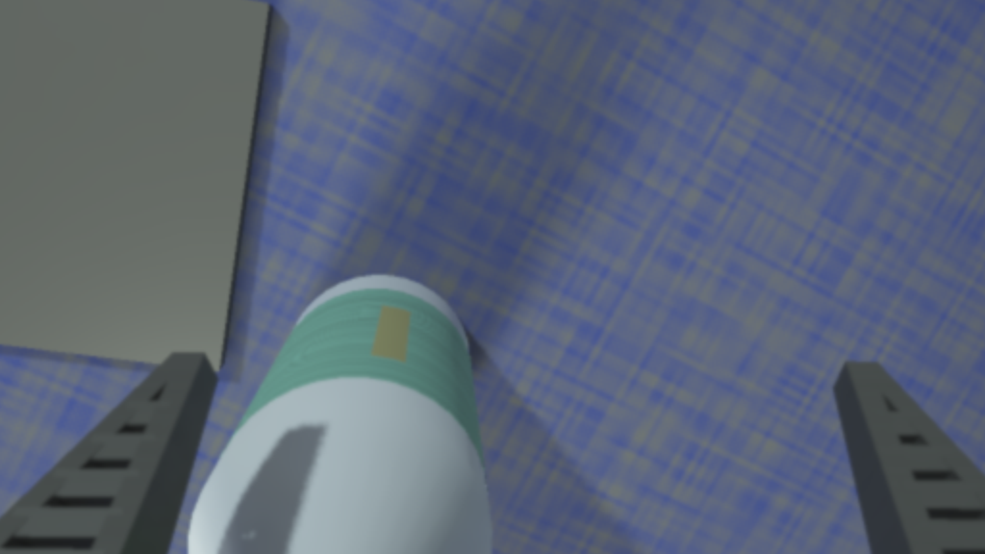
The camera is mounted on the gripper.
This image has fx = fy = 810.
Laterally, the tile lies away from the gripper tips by 12 cm to the left.
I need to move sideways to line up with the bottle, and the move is 3 cm to the left.
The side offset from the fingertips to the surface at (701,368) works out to 5 cm to the right.
